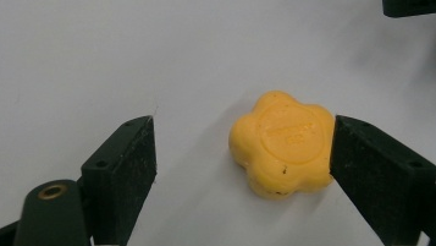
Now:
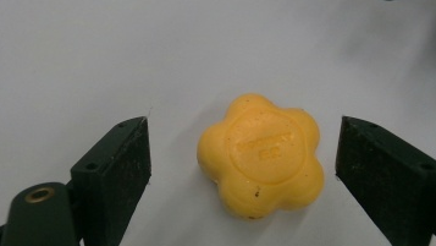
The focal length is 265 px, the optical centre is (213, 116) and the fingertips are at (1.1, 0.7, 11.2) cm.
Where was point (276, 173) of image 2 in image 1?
[300, 155]
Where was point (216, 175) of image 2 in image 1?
[247, 157]
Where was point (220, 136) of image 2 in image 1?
[252, 123]
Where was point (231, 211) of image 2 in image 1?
[259, 188]
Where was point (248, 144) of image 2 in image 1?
[276, 130]
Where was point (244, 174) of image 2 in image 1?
[273, 155]
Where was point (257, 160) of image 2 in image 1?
[283, 144]
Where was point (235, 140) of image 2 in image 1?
[265, 126]
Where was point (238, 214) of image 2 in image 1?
[266, 190]
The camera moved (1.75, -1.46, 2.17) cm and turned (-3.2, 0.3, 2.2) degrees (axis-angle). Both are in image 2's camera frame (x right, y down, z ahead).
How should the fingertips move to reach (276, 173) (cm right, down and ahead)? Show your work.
Same point in image 1: (300, 155)
Lens distortion: small
Without the rotation = (300, 155) rotated by (3.2, -0.3, -2.2) degrees = (299, 137)
Parallax in y = 137 - 173 = -36 px
Pixels from centre = 137 - 116 = 21 px
Depth = (focal length · move down - pixels from centre · move ahead) / parallax = (265 · (-1.46) - 21 · 2.17) / (-36) = (-386.9 - 45.57) / (-36) = -432.47 / (-36) = 12.0 cm
Right of the camera = (x - centre x) · depth / focal length = (276 - 213) · 12.0 / 265 = 2.9 cm
Down from the camera = (y - centre y) · depth / focal length = (173 - 116) · 12.0 / 265 = 2.6 cm
Offset = (right, down, depth) - fingertips = (2.9, 2.6, 12.0) - (1.1, 0.7, 11.2) = (1.8, 1.9, 0.8) cm
Is that point where the fingertips would close? no
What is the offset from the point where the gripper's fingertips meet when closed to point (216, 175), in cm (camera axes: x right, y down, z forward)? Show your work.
Same point in image 1: (247, 157)
Lens distortion: small
Without the rotation = (247, 157) rotated by (3.2, -0.3, -2.2) degrees = (247, 141)
Parallax in y = 141 - 175 = -34 px
Pixels from centre = 141 - 116 = 25 px
Depth = (focal length · move down - pixels from centre · move ahead) / parallax = (265 · (-1.46) - 25 · 2.17) / (-34) = (-386.9 - 54.25) / (-34) = -441.15 / (-34) = 13.0 cm
Right of the camera = (x - centre x) · depth / focal length = (216 - 213) · 13.0 / 265 = 0.1 cm
Down from the camera = (y - centre y) · depth / focal length = (175 - 116) · 13.0 / 265 = 2.9 cm
Offset = (right, down, depth) - fingertips = (0.1, 2.9, 13.0) - (1.1, 0.7, 11.2) = (-1.0, 2.2, 1.8) cm
Is that point where the fingertips would close? no
